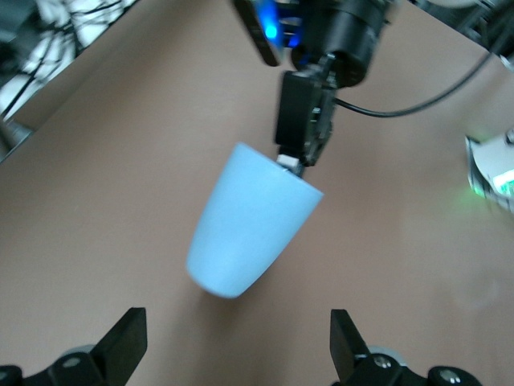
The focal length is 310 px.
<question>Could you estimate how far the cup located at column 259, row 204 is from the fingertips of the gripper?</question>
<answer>107 millimeters</answer>
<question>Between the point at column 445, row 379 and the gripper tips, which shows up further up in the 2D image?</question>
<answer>the gripper tips</answer>
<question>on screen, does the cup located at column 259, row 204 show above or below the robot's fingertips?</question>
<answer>above</answer>
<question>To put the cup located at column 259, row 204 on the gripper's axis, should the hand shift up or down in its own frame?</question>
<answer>up</answer>
